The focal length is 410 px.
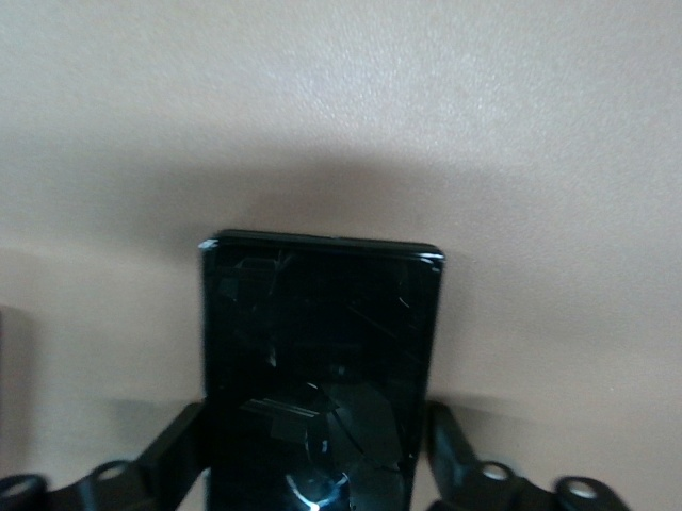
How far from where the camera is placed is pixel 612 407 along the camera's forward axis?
0.462 ft

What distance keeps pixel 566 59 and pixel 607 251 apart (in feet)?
0.190

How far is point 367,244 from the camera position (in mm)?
119

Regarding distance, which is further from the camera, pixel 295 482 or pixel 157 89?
pixel 295 482

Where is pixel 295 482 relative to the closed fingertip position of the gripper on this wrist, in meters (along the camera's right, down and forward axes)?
(-0.006, 0.011, -0.030)

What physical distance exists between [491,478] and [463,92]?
102 millimetres

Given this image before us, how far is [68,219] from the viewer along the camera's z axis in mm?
124

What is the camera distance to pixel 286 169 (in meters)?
0.119

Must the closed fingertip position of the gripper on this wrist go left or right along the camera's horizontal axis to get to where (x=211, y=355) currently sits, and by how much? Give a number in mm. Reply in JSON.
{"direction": "left", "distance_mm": 30}

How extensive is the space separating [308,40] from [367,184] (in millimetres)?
41

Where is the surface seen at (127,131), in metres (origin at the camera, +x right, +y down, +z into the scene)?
(-0.062, -0.037, 0.117)

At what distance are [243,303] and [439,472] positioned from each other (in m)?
0.080

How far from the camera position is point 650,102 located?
0.372ft

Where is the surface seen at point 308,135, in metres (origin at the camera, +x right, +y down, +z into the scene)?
(-0.010, -0.035, 0.117)

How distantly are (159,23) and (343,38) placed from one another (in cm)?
4.9

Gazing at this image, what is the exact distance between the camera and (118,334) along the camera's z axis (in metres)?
0.134

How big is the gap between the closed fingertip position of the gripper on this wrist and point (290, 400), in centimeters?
4.1

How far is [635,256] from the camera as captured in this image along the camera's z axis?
126 mm

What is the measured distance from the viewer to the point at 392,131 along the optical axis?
4.57 inches

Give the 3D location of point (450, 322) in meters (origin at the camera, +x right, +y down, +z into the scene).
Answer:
(0.034, 0.020, 0.132)

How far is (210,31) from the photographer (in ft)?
0.358

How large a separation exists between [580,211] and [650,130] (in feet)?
0.093

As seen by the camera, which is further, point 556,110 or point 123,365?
point 123,365
